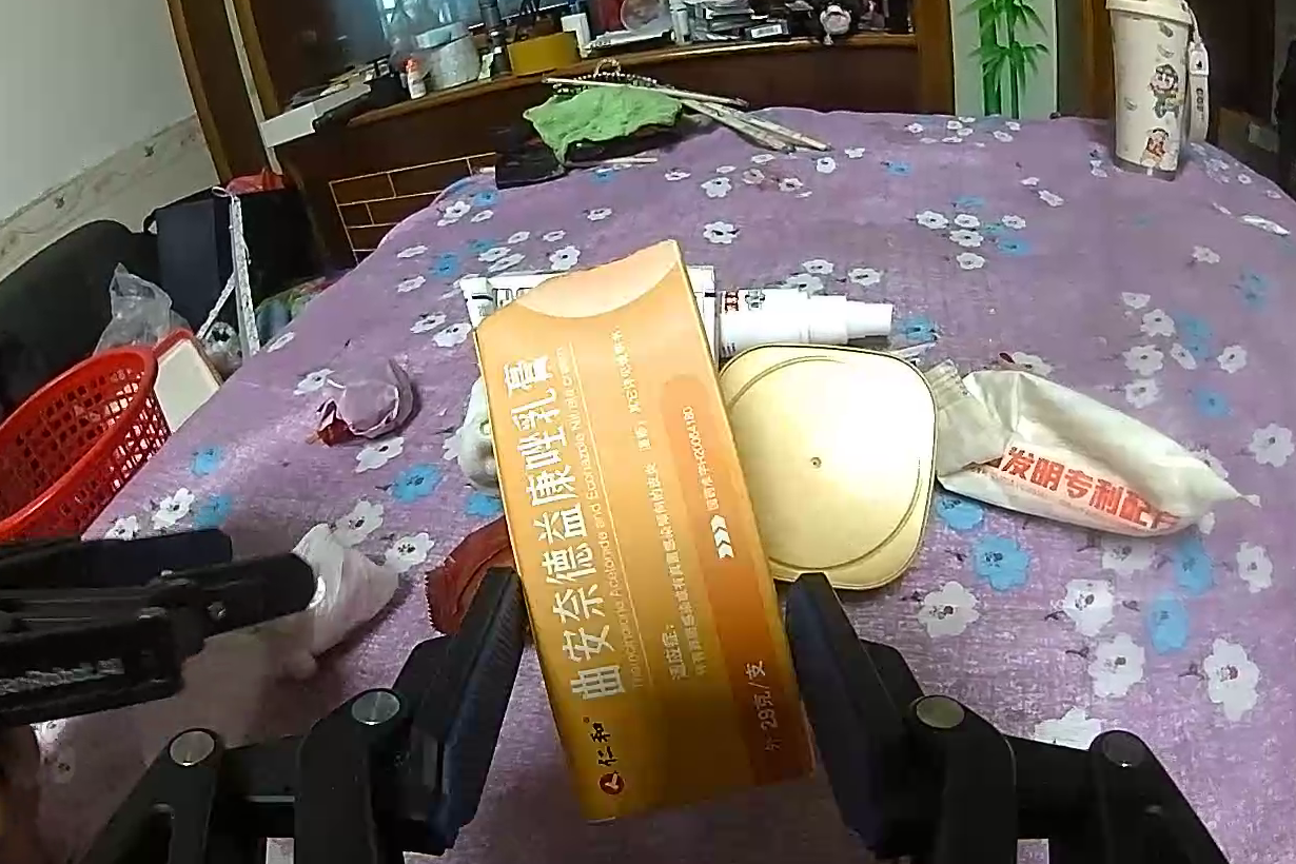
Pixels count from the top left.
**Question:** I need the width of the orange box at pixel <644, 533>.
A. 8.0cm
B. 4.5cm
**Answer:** B.

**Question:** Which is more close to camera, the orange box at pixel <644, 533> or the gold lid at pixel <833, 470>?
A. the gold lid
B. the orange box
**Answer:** B.

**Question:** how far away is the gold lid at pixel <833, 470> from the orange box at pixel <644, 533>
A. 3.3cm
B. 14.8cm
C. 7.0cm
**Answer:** C.

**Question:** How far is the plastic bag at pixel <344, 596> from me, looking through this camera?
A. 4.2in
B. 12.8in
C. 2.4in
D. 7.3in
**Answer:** D.

